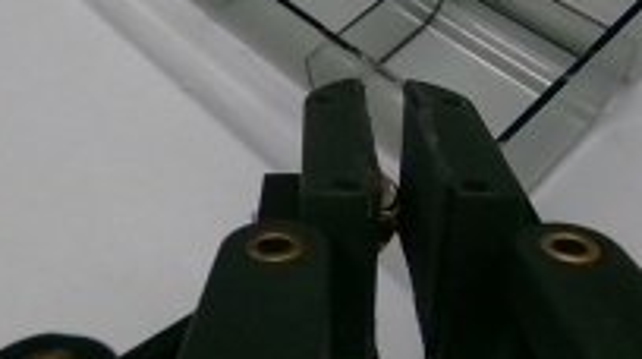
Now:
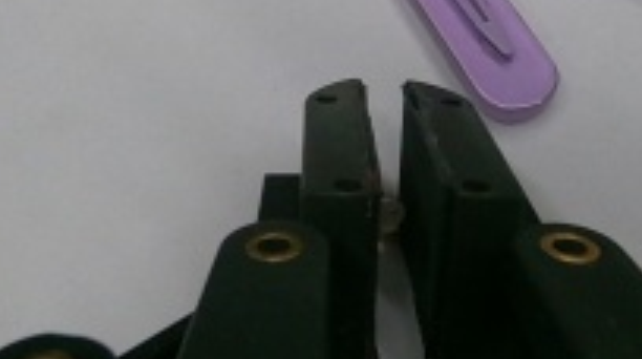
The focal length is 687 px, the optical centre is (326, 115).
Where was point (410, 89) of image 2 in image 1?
on the gripper
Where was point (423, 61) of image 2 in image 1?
out of view
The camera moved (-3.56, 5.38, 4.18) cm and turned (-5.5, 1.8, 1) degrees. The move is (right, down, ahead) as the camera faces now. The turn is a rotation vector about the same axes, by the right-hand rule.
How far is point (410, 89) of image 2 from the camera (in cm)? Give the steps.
Same point in image 1: it moves with the camera, so can't triangulate
Depth ≈ 9.7 cm
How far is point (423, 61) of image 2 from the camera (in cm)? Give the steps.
Same point in image 1: out of view, so can't triangulate
Depth ≈ 12.6 cm
